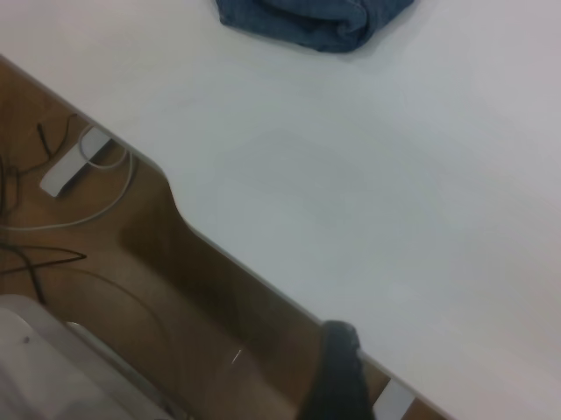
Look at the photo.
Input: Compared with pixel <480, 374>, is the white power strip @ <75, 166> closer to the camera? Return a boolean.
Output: False
